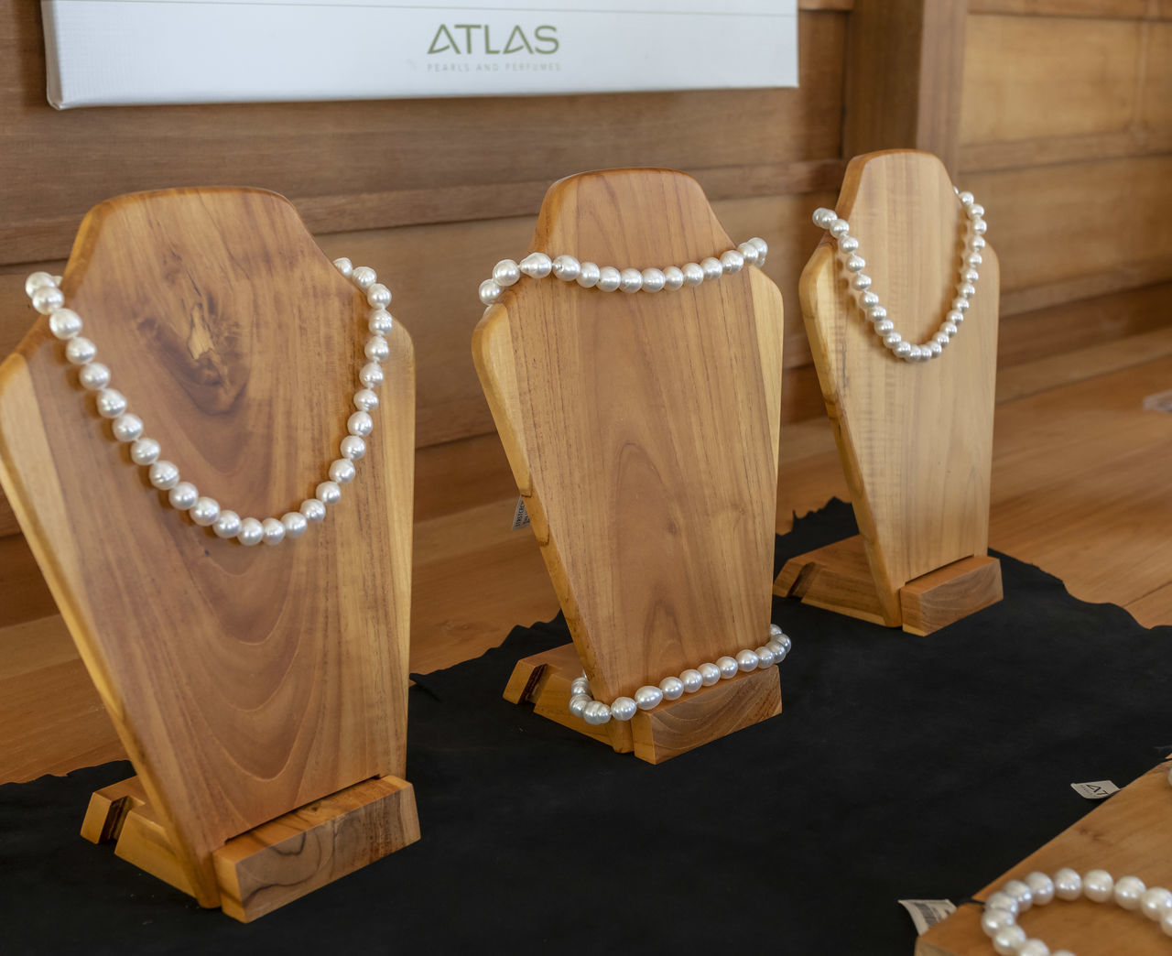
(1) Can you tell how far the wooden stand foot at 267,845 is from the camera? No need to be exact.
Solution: 674 millimetres
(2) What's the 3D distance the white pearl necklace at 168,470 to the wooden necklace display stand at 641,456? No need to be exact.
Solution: 214 millimetres
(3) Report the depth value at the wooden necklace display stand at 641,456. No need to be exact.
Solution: 775 millimetres
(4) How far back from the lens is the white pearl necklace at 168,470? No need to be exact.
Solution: 646 millimetres
